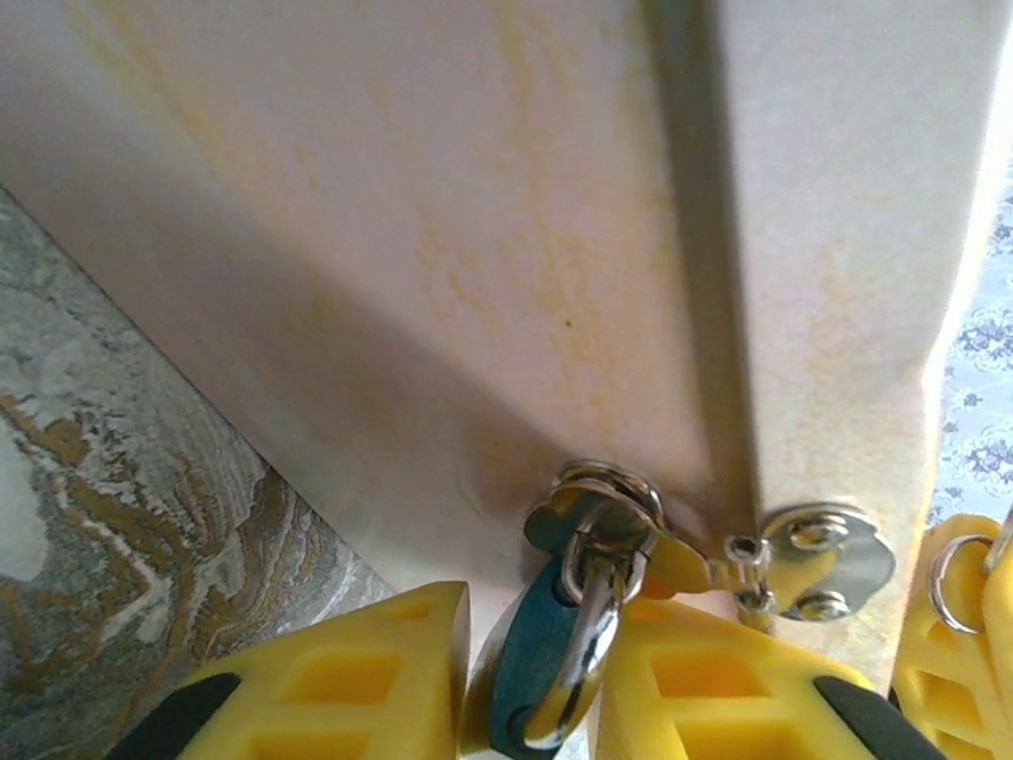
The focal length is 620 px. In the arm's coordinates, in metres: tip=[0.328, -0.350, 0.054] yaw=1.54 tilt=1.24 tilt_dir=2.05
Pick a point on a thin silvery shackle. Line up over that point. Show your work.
Thin silvery shackle: pixel (592, 646)
Where the gripper would land: (320, 582)
Offset right in the image ≈ -0.018 m, ignoring height (the point only appears right of the landing spot because of the viewpoint)
Offset up in the image ≈ 0.004 m
Image right, in the arm's axes = (cos(yaw), sin(yaw)) = (cos(1.54), sin(1.54)) = (0.031, 1.000)
Image up, in the arm's axes = (-sin(yaw), cos(yaw)) = (-1.000, 0.031)
Move = offset right * image right + offset up * image up = -0.018 * (0.031, 1.000) + 0.004 * (-1.000, 0.031) = (-0.005, -0.018) m
Goal = tip + move = (0.328, -0.350) + (-0.005, -0.018) = (0.323, -0.368) m
Distance to move = sqrt((-0.005)^2 + (-0.018)^2) = 0.019 m
Lined up already (within 0.02 m)? 0.019 < 0.02, so yes
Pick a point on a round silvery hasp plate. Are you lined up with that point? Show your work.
Round silvery hasp plate: pixel (823, 554)
Where the gripper would land: (320, 582)
Offset right in the image ≈ -0.009 m, ignoring height (the point only appears right of the landing spot because of the viewpoint)
Offset up in the image ≈ 0.015 m
Image right, in the arm's axes = (cos(yaw), sin(yaw)) = (cos(1.54), sin(1.54)) = (0.031, 1.000)
Image up, in the arm's axes = (-sin(yaw), cos(yaw)) = (-1.000, 0.031)
Move = offset right * image right + offset up * image up = -0.009 * (0.031, 1.000) + 0.015 * (-1.000, 0.031) = (-0.015, -0.009) m
Goal = tip + move = (0.328, -0.350) + (-0.015, -0.009) = (0.313, -0.359) m
Distance to move = sqrt((-0.015)^2 + (-0.009)^2) = 0.017 m
Lined up (within 0.02 m)? 0.017 < 0.02, so yes
